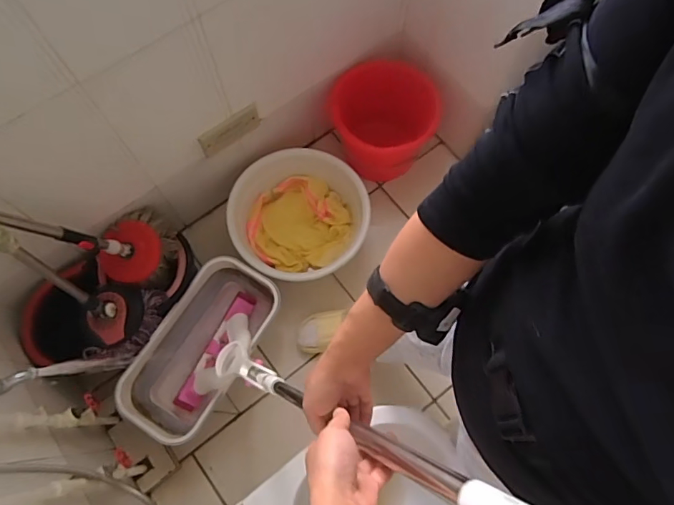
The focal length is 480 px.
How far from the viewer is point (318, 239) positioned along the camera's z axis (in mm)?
1327

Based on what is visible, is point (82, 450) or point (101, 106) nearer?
point (101, 106)

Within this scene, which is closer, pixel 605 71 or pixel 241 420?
pixel 605 71

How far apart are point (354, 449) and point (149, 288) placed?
86.2cm

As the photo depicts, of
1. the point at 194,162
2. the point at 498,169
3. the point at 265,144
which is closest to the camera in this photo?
the point at 498,169

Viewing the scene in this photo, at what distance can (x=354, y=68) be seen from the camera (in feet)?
4.084

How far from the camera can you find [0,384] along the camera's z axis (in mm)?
697

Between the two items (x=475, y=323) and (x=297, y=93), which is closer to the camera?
(x=475, y=323)

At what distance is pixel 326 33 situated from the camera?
115.8 centimetres

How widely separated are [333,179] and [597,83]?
1.072 metres

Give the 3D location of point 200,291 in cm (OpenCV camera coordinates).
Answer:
(-34.7, 9.9, 120.9)

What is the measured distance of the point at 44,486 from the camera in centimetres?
77.5

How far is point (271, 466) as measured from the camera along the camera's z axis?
1.203 metres

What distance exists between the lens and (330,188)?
1359mm

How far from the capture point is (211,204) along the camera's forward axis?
52.41 inches

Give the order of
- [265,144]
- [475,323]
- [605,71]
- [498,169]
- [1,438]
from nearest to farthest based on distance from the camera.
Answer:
[605,71]
[498,169]
[475,323]
[1,438]
[265,144]

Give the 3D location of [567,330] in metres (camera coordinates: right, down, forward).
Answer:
(0.145, 0.049, 0.299)

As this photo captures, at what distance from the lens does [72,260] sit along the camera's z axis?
1.103 metres

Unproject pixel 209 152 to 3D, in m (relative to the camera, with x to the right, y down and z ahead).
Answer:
(-0.311, -0.244, 1.164)

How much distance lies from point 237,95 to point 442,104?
58.5 centimetres

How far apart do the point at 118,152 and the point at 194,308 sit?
0.427 metres

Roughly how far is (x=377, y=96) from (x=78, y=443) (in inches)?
43.62

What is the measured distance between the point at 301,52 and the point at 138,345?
791mm
